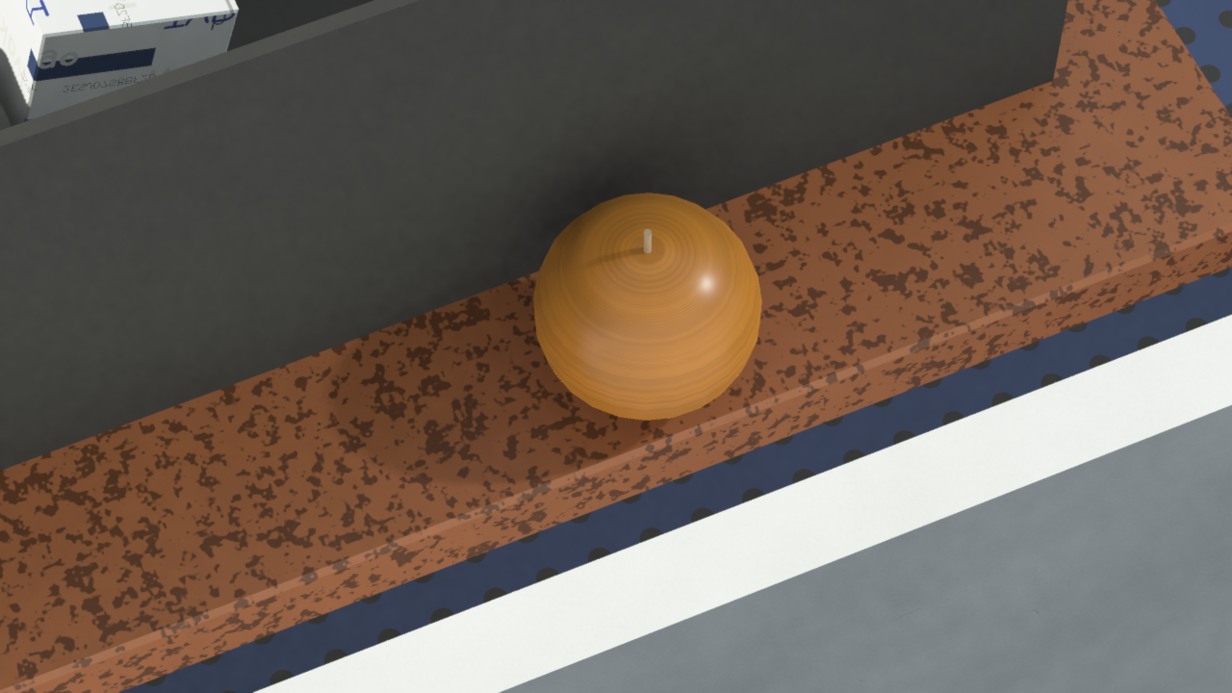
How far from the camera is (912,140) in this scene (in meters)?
1.122

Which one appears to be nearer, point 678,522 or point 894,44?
point 894,44

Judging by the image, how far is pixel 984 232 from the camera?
3.615 feet

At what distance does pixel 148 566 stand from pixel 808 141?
267mm

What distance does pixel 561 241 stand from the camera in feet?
3.394

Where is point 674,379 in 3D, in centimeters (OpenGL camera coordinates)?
(1.9, -1.1, -101.9)

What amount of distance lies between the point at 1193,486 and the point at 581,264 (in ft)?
1.113

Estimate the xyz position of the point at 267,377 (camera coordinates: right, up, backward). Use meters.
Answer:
(-0.117, -0.010, -1.074)

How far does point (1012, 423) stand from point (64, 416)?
44.6cm

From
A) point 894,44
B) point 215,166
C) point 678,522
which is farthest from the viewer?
point 678,522

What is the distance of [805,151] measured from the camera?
3.621 feet

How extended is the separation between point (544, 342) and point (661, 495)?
2.424ft

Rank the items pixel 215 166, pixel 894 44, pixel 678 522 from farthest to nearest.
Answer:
1. pixel 678 522
2. pixel 894 44
3. pixel 215 166

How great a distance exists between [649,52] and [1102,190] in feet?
0.621

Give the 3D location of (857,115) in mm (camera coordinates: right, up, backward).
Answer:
(83, 79, -1099)

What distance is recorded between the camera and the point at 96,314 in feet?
3.298

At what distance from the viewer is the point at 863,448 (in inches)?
70.18

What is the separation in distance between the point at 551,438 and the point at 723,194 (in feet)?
0.362

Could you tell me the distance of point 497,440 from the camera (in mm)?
1061

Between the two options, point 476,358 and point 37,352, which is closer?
point 37,352

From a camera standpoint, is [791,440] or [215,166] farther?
[791,440]

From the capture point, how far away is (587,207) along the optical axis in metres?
1.074

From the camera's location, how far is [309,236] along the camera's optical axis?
1019 mm
